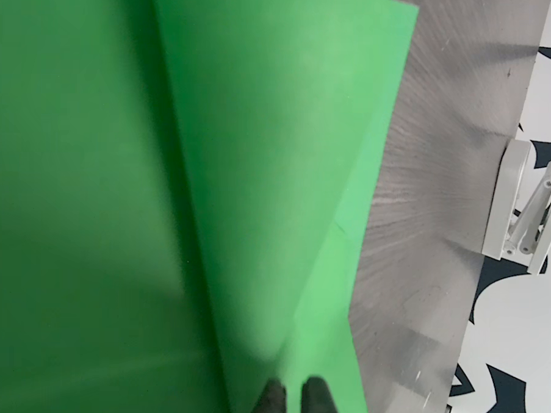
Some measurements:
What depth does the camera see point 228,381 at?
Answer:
8.5cm.
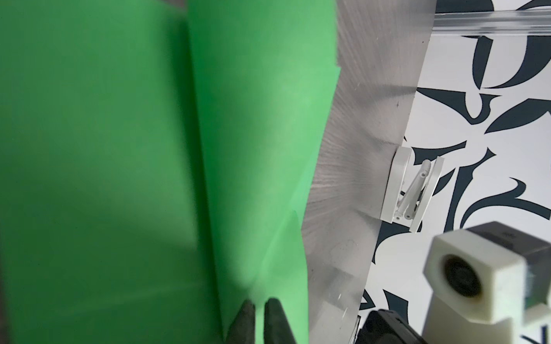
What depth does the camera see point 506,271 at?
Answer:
11.2cm.
